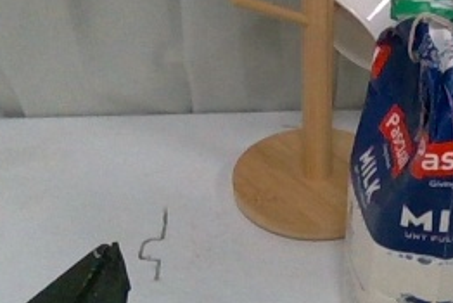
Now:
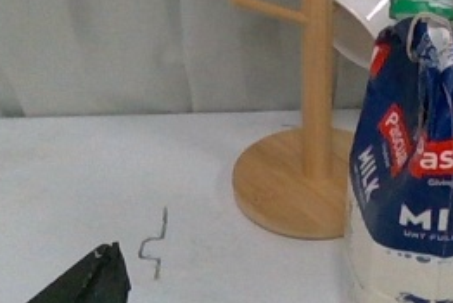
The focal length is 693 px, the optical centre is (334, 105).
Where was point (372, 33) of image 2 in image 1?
[373, 34]
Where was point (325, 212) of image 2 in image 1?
[326, 213]
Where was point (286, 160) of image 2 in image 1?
[286, 160]
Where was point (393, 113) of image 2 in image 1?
[394, 114]
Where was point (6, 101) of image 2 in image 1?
[5, 101]
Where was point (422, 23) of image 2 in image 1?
[424, 24]
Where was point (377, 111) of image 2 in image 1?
[378, 112]
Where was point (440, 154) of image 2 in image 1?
[441, 156]
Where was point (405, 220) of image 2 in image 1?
[406, 222]
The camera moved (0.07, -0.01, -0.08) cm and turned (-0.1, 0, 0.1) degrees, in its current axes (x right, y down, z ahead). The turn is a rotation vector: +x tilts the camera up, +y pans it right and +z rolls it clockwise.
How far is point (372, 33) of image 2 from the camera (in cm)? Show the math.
Match in image 1: (373, 34)
Lens distortion: small
Without the rotation = (373, 34) rotated by (0.1, 0, -0.1) degrees = (373, 33)
Shift in x = 373 - 372 = 1 px, too small to triangulate
Depth by eye ≈ 45.3 cm
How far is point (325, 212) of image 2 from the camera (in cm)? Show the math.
Match in image 1: (326, 213)
Lens distortion: small
Without the rotation = (326, 213) rotated by (0.1, 0, -0.1) degrees = (326, 212)
Shift in x = 326 - 325 = 1 px, too small to triangulate
Depth by eye ≈ 48.6 cm
